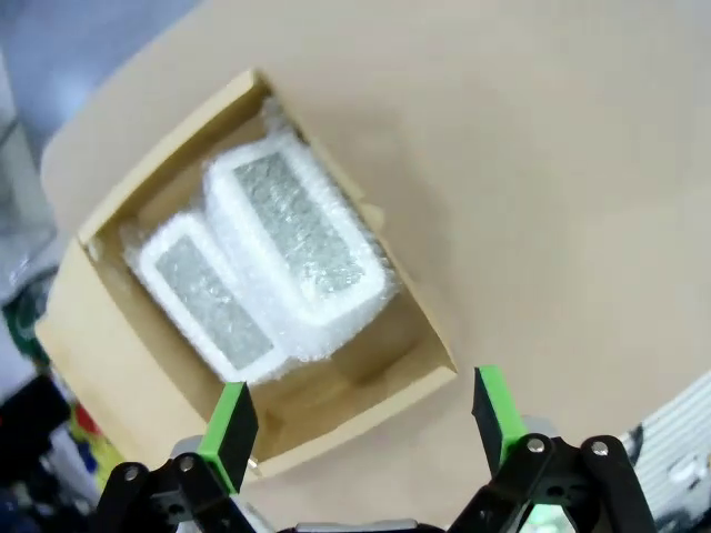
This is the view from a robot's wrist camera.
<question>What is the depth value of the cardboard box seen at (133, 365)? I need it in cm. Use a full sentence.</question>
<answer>The distance between the lens and the cardboard box seen at (133, 365) is 28.0 centimetres.</answer>
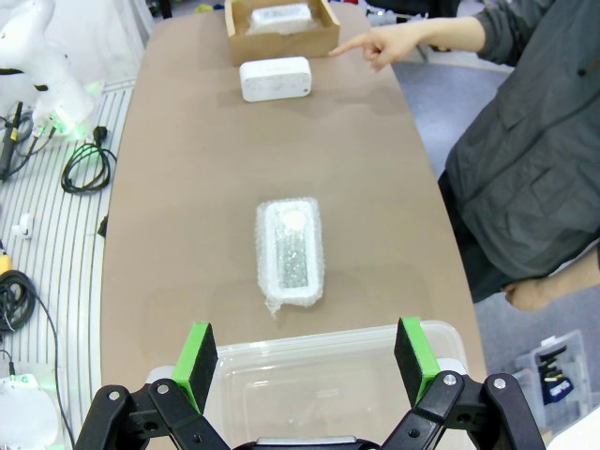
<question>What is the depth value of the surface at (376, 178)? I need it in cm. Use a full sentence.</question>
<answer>The distance between the lens and the surface at (376, 178) is 58.9 centimetres.</answer>
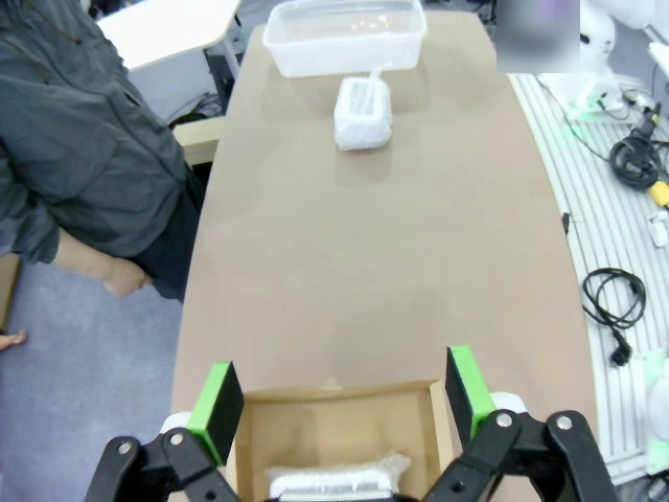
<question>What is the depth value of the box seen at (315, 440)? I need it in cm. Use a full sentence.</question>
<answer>The distance between the lens and the box seen at (315, 440) is 44.7 centimetres.</answer>
